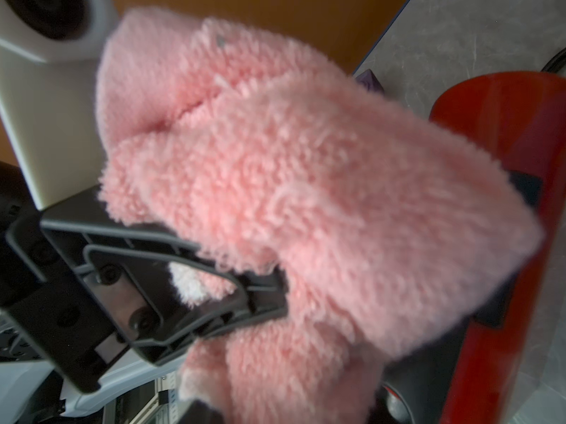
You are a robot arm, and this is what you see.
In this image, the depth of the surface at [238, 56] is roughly 2.0 inches.
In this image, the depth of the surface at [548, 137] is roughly 4.8 inches.
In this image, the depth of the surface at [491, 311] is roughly 4.4 inches.
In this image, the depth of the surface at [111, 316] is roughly 3.5 inches.
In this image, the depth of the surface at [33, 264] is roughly 3.2 inches.
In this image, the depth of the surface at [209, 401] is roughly 2.5 inches.
